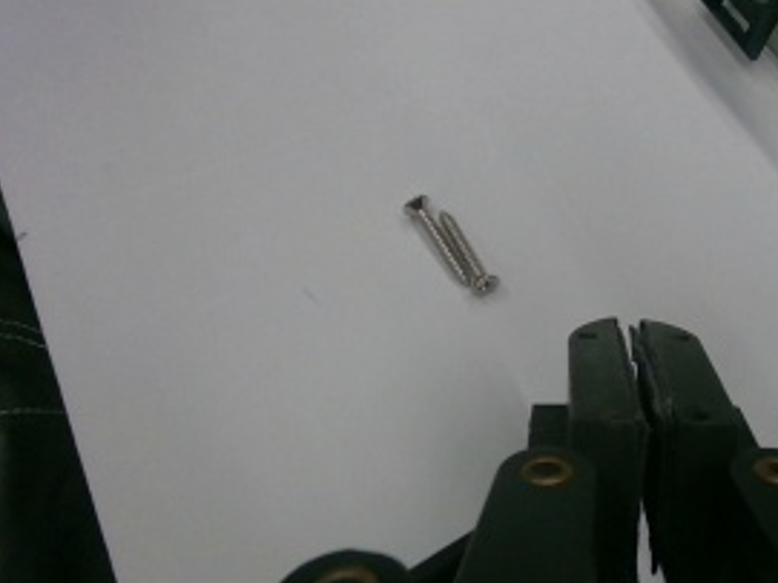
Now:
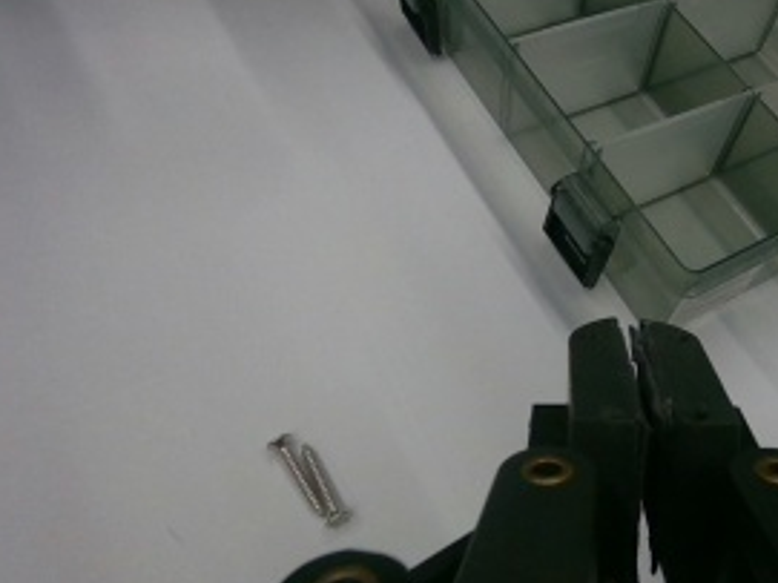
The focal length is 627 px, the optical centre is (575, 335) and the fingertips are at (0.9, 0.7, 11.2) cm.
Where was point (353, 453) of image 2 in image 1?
[496, 222]
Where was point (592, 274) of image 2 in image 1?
[756, 42]
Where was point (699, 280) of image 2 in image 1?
out of view
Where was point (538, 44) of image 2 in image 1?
out of view
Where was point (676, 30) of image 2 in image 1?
out of view
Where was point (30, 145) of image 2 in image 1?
out of view
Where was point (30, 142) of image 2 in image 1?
out of view
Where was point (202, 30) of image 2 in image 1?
out of view
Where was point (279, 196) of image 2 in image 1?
out of view
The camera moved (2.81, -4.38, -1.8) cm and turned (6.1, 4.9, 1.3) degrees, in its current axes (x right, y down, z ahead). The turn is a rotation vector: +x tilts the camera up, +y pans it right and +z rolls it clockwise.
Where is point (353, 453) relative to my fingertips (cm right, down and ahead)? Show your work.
Match in image 1: (496, 222)
Lens distortion: small
Without the rotation = (496, 222) rotated by (-6.1, -4.9, -1.3) degrees = (440, 291)
Shift in y = 291 - 453 = -162 px
Pixels from centre = 291 - 335 = -44 px
Depth = (focal length × move down - pixels from centre × move ahead) / shift = (627 × (-4.38) - (-44) × (-1.8)) / (-162) = (-2746.26 - 79.2) / (-162) = -2825.46 / (-162) = 17.4 cm
Right of the camera = (x - centre x) × depth / focal length = (353 - 575) × 17.4 / 627 = -6.2 cm
Down from the camera = (y - centre y) × depth / focal length = (453 - 335) × 17.4 / 627 = 3.3 cm
From the fingertips = (right, down, depth) - fingertips = (-6.2, 3.3, 17.4) - (0.9, 0.7, 11.2) = (-7.1, 2.6, 6.2) cm
Between the fingers? no
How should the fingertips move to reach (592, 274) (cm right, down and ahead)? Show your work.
Match in image 1: (756, 42)
Lens distortion: small
Without the rotation = (756, 42) rotated by (-6.1, -4.9, -1.3) degrees = (687, 121)
Shift in y = 121 - 274 = -153 px
Pixels from centre = 121 - 335 = -214 px
Depth = (focal length × move down - pixels from centre × move ahead) / shift = (627 × (-4.38) - (-214) × (-1.8)) / (-153) = (-2746.26 - 385.2) / (-153) = -3131.46 / (-153) = 20.5 cm
Right of the camera = (x - centre x) × depth / focal length = (592 - 575) × 20.5 / 627 = 0.6 cm
Down from the camera = (y - centre y) × depth / focal length = (274 - 335) × 20.5 / 627 = -2.0 cm
From the fingertips = (right, down, depth) - fingertips = (0.6, -2.0, 20.5) - (0.9, 0.7, 11.2) = (-0.3, -2.7, 9.3) cm
Between the fingers? no
